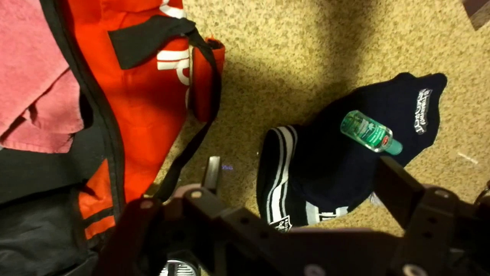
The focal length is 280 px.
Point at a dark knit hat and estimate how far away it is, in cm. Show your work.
Pixel: (337, 161)
Endpoints: (256, 196), (439, 109)
Span in pixels = sqrt((439 - 256)**2 + (196 - 109)**2) = 203 px
Physical span ~ 32.7 cm
Depth = focal length * physical span / span in pixels = 280 * 32.7 / 203 = 45.1 cm
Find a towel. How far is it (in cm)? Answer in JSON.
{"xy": [34, 77], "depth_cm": 27.8}
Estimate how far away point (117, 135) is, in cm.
30.4
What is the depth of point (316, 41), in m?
0.387
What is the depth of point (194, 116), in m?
0.404
